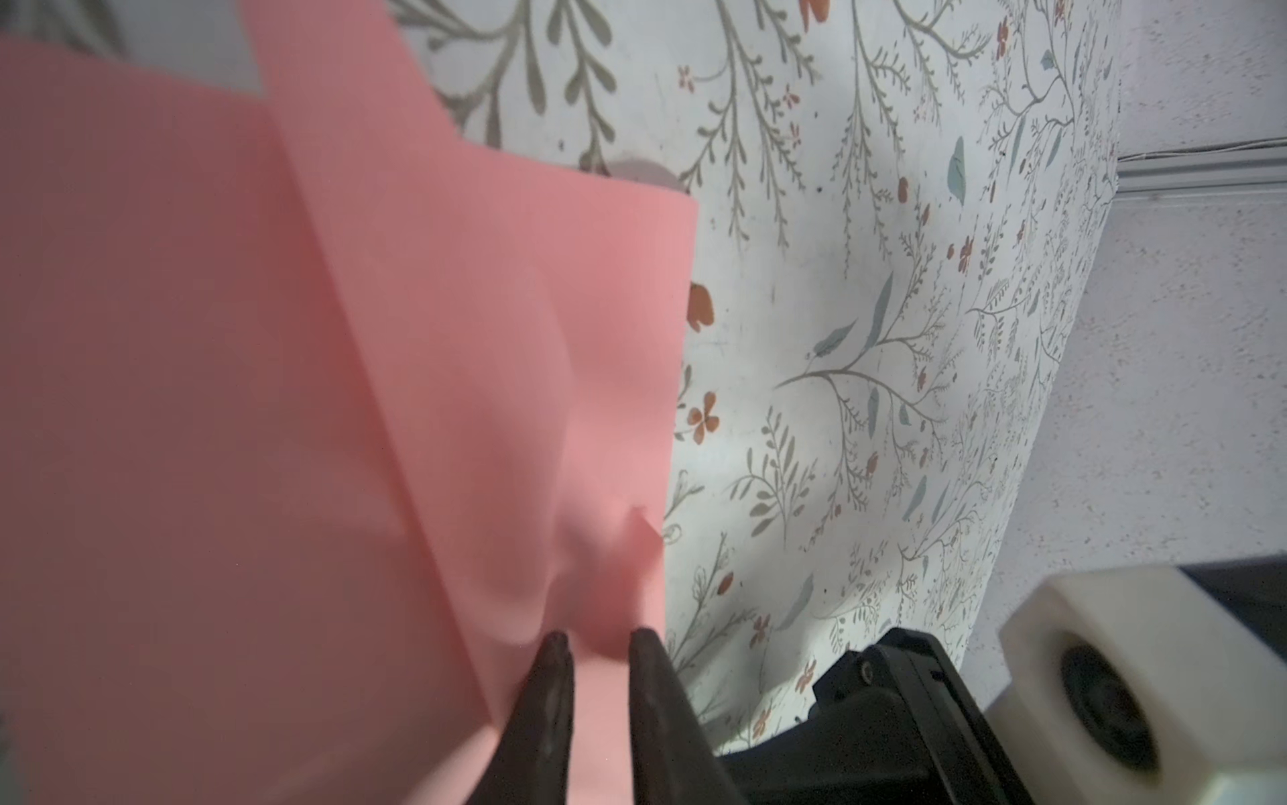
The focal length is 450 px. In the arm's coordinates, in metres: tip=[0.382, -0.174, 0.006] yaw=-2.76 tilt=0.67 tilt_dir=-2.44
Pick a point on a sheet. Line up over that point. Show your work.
Sheet: pixel (882, 141)
Going straight down, the gripper lands at: (583, 638)
Gap right in the image ≈ 0.117 m
Gap up in the image ≈ 0.111 m
Image right, in the arm's axes = (cos(yaw), sin(yaw)) = (cos(-2.76), sin(-2.76)) = (-0.928, -0.372)
Image up, in the arm's axes = (-sin(yaw), cos(yaw)) = (0.372, -0.928)
Move = gap right × image right + gap up × image up = 0.117 × (-0.928, -0.372) + 0.111 × (0.372, -0.928) = (-0.067, -0.147) m
New position = tip + move = (0.382, -0.174) + (-0.067, -0.147) = (0.315, -0.321) m
Distance to move = √((-0.067)² + (-0.147)²) = 0.162 m
Lined up before the move (within 0.02 m)? 0.162 ≥ 0.02, so no
